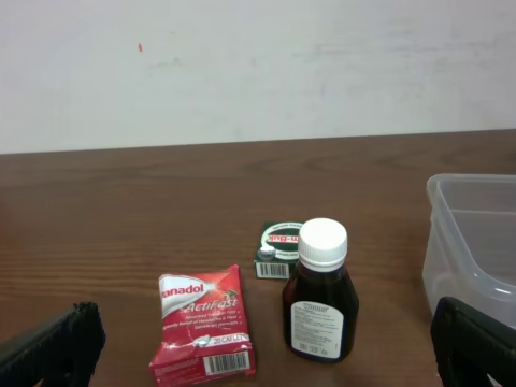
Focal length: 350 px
If rows were numbered upward starting from the bottom edge, which of the white cap at column 321, row 232 or the red Panadol pack would be in a lower-numbered row? The red Panadol pack
Suppose the picture is spun 180°: on which side of the white cap at column 321, row 232 does the red Panadol pack land, right or left? Right
To switch this shot from landscape to portrait, suppose you rotate it a quarter turn to the right, clockwise. Would the white cap at column 321, row 232 then sit above or below the red Panadol pack? Below
Relative to the container at column 512, row 256, is the camera's pointing error a leftward one? Yes
